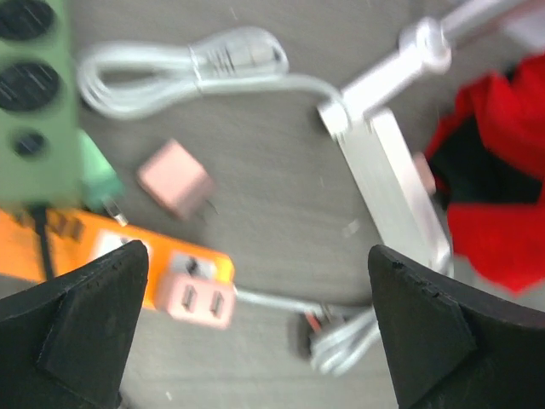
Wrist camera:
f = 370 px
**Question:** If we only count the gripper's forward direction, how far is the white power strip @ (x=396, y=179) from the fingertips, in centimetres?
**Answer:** Close to 15.2 centimeters.

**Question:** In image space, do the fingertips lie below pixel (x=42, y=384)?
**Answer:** Nope.

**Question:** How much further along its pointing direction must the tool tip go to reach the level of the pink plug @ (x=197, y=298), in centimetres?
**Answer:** 1.7 centimeters more.

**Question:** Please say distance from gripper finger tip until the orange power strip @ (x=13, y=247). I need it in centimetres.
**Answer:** It measures 16.2 centimeters.

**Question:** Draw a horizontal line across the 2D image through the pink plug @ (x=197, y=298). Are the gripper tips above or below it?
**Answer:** In the 2D image, the gripper tips are above the pink plug @ (x=197, y=298).

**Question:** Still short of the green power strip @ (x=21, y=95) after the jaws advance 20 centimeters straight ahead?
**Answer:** nope

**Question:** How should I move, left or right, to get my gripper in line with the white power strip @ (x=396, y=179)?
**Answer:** Pretty sure it's right.

